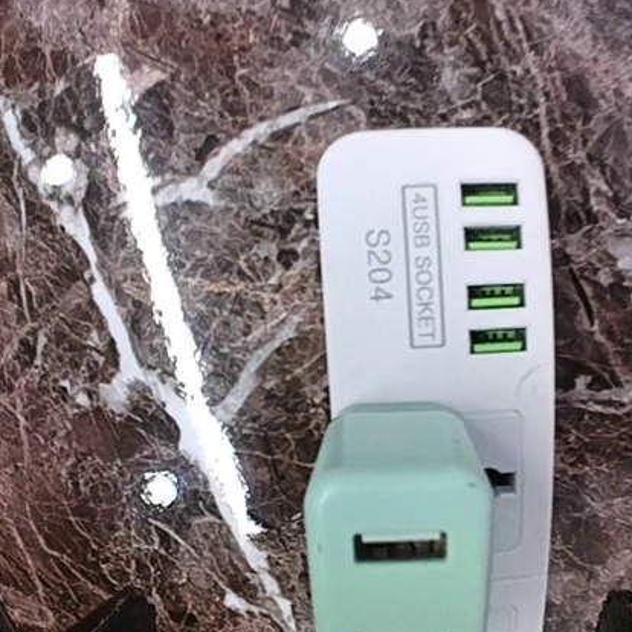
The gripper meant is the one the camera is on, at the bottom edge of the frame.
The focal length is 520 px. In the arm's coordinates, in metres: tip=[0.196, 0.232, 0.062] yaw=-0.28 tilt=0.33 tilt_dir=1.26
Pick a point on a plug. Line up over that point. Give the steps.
Plug: at (399, 551)
Spot straight below the gripper: (378, 627)
Gap right in the picture ~ 0.002 m
Gap up in the picture ~ 0.029 m
Picture right, in the arm's axes = (cos(yaw), sin(yaw)) = (cos(-0.28), sin(-0.28)) = (0.961, -0.276)
Picture up, in the arm's axes = (-sin(yaw), cos(yaw)) = (0.276, 0.961)
Move = gap right * picture right + gap up * picture up = 0.002 * (0.961, -0.276) + 0.029 * (0.276, 0.961) = (0.010, 0.027) m
New position = tip + move = (0.196, 0.232) + (0.010, 0.027) = (0.206, 0.259) m
Length of the move = sqrt(0.010**2 + 0.027**2) = 0.029 m
Already lined up (within 0.02 m)? 0.029 >= 0.02, so no
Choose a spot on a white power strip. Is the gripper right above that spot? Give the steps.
White power strip: at (429, 222)
Spot straight below the gripper: (378, 627)
Gap right in the picture ~ 0.011 m
Gap up in the picture ~ 0.079 m
Picture right, in the arm's axes = (cos(yaw), sin(yaw)) = (cos(-0.28), sin(-0.28)) = (0.961, -0.276)
Picture up, in the arm's axes = (-sin(yaw), cos(yaw)) = (0.276, 0.961)
Move = gap right * picture right + gap up * picture up = 0.011 * (0.961, -0.276) + 0.079 * (0.276, 0.961) = (0.032, 0.073) m
New position = tip + move = (0.196, 0.232) + (0.032, 0.073) = (0.228, 0.305) m
Length of the move = sqrt(0.032**2 + 0.073**2) = 0.080 m
Lined up (within 0.02 m)? 0.080 >= 0.02, so no
